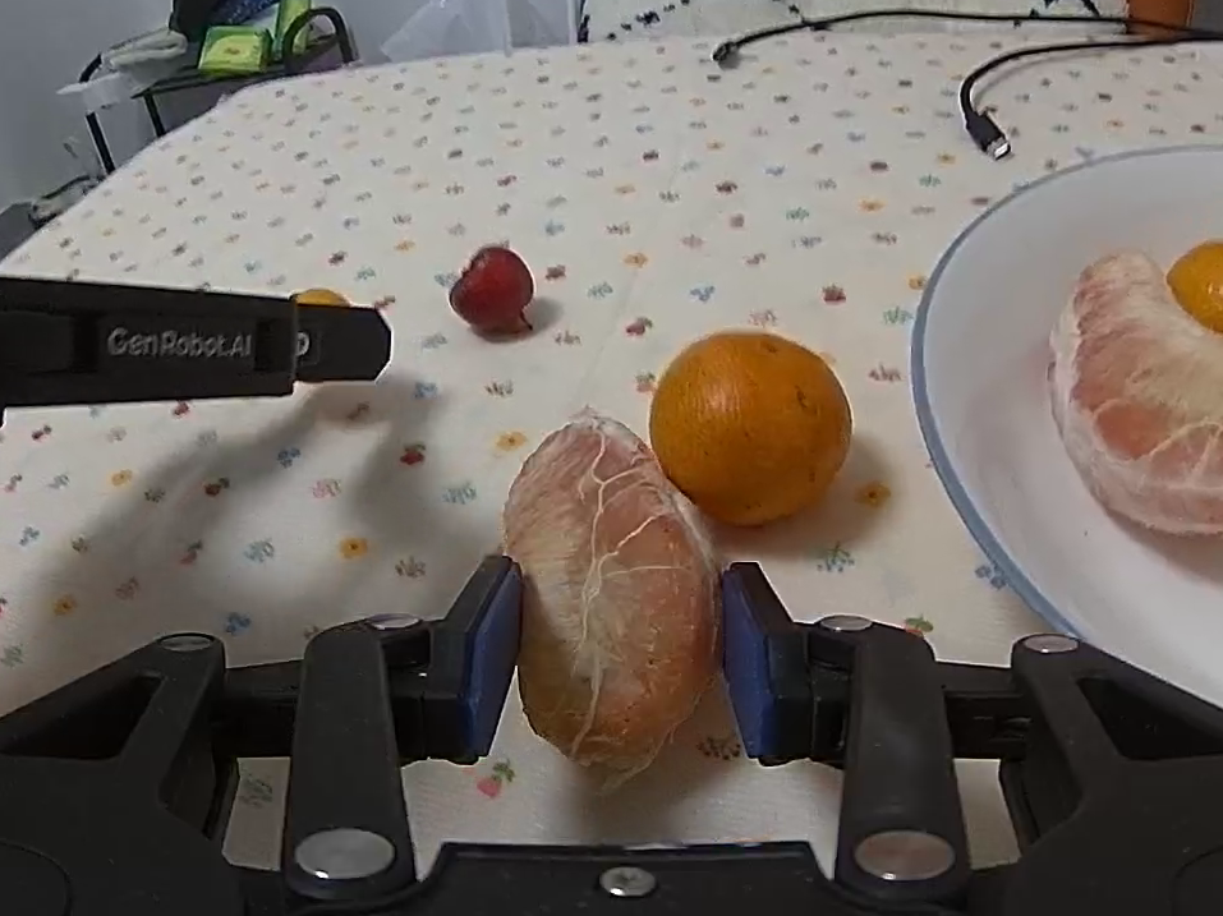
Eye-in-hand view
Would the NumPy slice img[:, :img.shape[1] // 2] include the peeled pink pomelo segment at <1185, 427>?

no

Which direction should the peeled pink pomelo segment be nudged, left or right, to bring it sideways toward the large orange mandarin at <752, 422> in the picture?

left

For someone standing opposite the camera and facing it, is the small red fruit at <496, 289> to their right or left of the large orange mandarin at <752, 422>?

right

